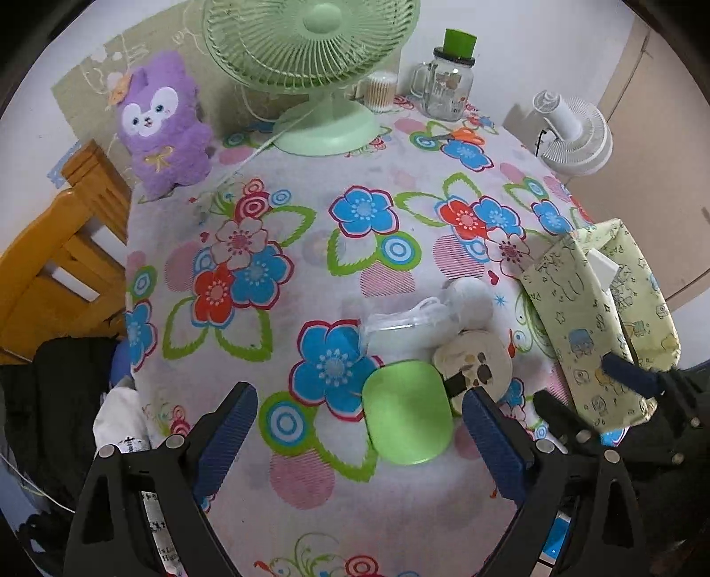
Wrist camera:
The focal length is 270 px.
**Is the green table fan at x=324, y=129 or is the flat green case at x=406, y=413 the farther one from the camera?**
green table fan

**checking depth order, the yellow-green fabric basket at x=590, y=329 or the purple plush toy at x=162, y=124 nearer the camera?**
yellow-green fabric basket

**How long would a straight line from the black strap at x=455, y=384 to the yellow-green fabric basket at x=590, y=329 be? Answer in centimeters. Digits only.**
14.2

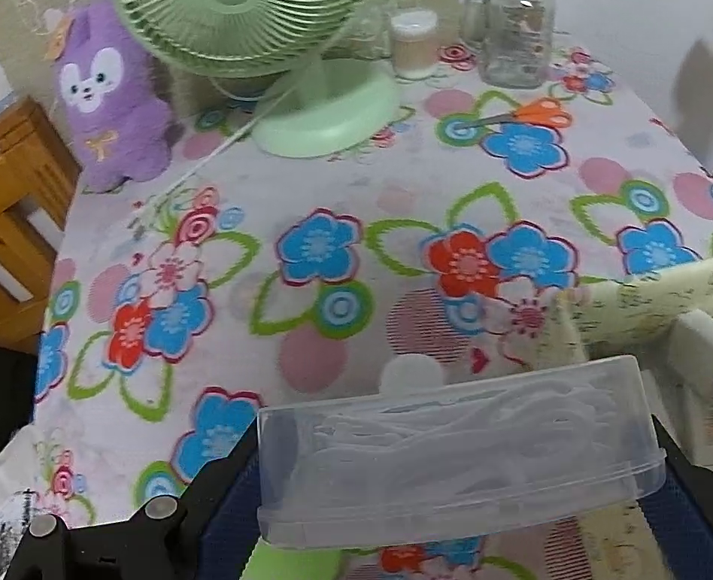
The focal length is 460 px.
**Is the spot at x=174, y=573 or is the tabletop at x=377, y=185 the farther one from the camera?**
tabletop at x=377, y=185

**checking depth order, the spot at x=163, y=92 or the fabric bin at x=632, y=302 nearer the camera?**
fabric bin at x=632, y=302

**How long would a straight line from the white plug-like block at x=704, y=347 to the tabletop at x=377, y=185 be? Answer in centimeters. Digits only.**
30.6

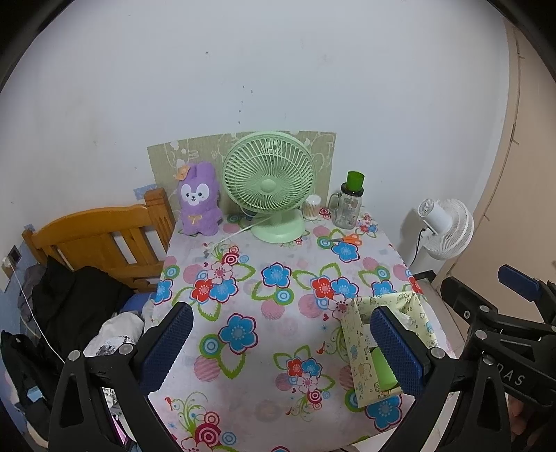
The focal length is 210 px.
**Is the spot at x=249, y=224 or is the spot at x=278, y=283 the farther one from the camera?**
spot at x=249, y=224

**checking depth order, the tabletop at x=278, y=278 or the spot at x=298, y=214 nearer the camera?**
tabletop at x=278, y=278

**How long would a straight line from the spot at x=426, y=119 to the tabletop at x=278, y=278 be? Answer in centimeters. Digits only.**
80.8

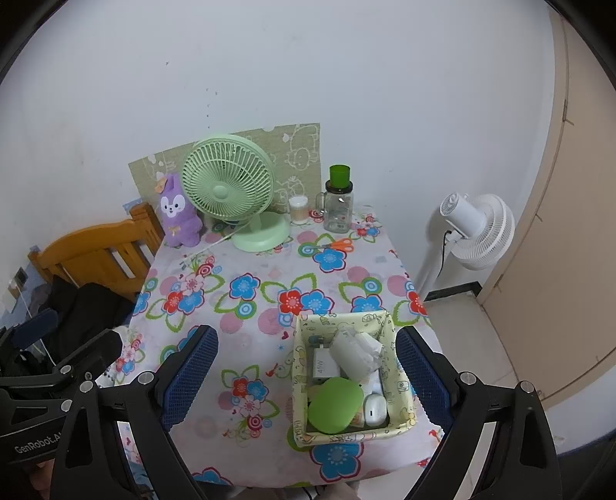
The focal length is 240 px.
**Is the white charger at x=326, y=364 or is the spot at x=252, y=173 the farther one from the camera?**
spot at x=252, y=173

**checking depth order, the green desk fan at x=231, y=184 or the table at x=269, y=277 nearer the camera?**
green desk fan

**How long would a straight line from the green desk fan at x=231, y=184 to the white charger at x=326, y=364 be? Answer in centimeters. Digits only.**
38.1

